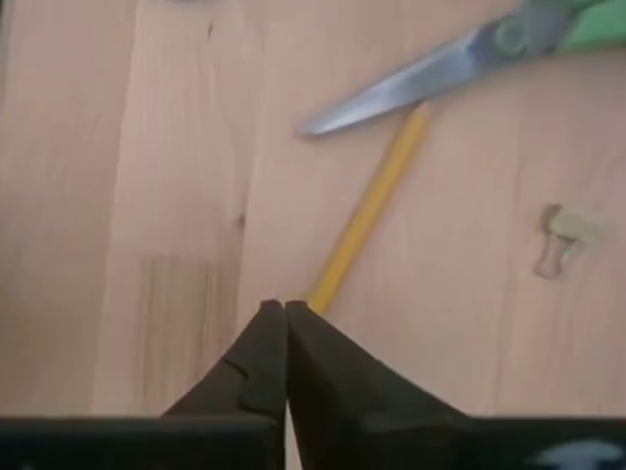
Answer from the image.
Cropping away the upper part of the picture bit by bit, which of the small binder clip @ (563, 239) or the green-handled scissors @ (457, 63) is the last to remain?
the small binder clip

If the column index for the small binder clip @ (563, 239) were accidentally copied from the yellow pencil @ (372, 210), would it be too large or too small, with columns numbered left to right?
too small

Would the green-handled scissors @ (457, 63) be left of centre in a horizontally flipped copy of this image?
yes

If I exchange the positions of the small binder clip @ (563, 239) and the green-handled scissors @ (457, 63), which way does the small binder clip @ (563, 239) travel in this photo, right or left?
left

